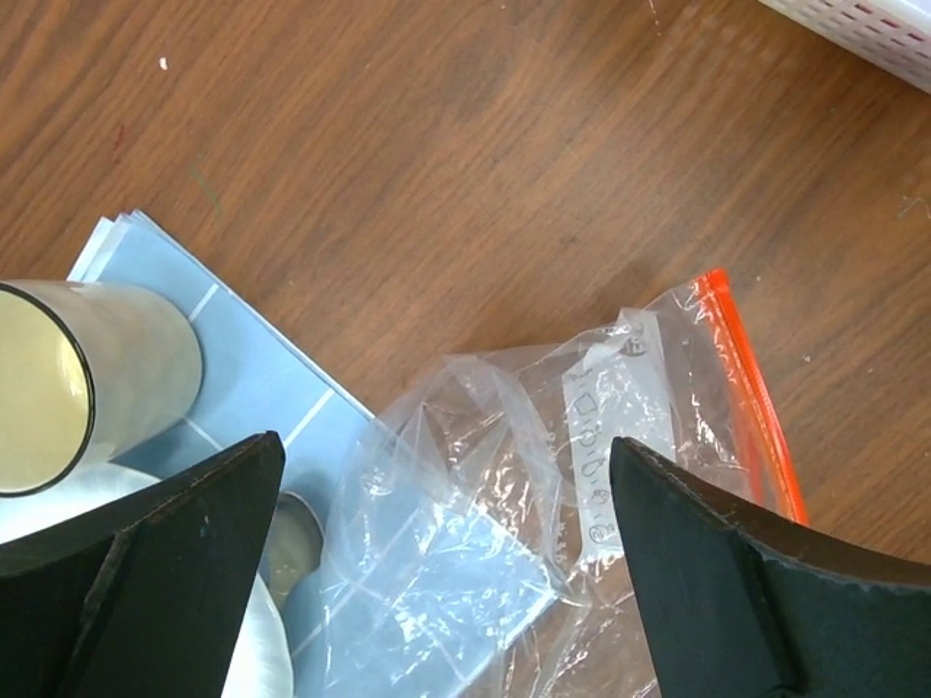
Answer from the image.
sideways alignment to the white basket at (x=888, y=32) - right 16.2 cm
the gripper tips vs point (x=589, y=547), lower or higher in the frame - higher
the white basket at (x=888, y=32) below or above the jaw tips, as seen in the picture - above
